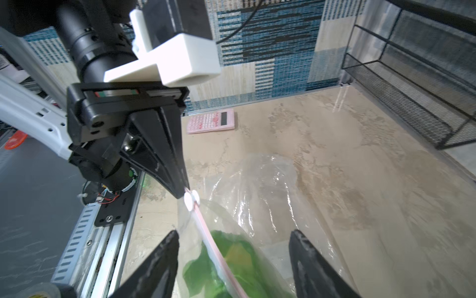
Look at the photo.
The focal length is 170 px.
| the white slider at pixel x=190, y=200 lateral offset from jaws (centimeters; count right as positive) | -4.2 |
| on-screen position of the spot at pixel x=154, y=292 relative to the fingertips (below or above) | below |
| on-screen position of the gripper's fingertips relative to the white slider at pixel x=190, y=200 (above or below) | below |
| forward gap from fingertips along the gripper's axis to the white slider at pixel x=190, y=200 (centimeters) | 5.4 |
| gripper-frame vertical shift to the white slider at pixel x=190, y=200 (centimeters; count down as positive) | 2.0 |
